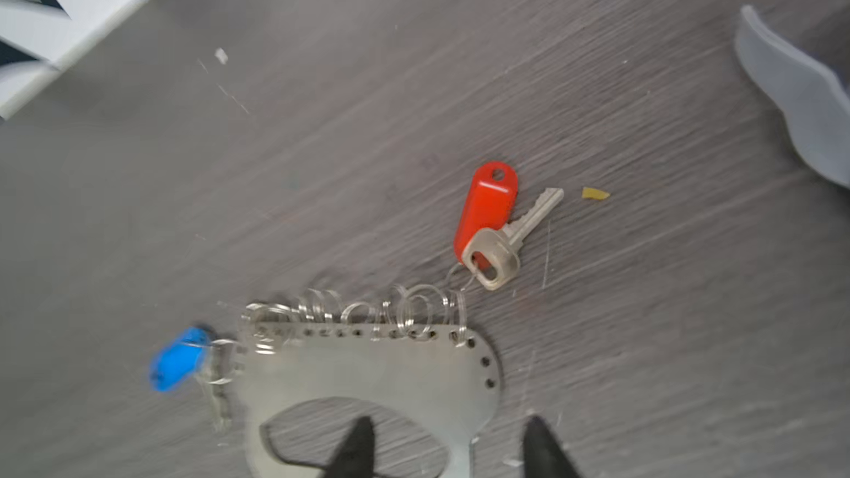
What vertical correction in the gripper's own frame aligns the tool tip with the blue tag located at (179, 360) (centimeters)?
In the tool frame, the vertical correction needed to align with the blue tag located at (179, 360) is 8.2 centimeters down.
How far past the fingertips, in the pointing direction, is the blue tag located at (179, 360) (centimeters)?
To be level with the blue tag located at (179, 360), the gripper must still advance 10.4 centimeters.
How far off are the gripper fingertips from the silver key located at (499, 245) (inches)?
The gap from the gripper tips to the silver key located at (499, 245) is around 3.4 inches.
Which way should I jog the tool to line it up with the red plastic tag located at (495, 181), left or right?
Relative to the end effector, the red plastic tag located at (495, 181) falls on the right.
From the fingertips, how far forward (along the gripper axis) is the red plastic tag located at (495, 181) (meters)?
The forward distance from the fingertips along the gripper's axis to the red plastic tag located at (495, 181) is 0.102 meters.
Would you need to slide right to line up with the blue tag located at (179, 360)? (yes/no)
no
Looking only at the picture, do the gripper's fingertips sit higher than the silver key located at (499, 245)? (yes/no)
No.
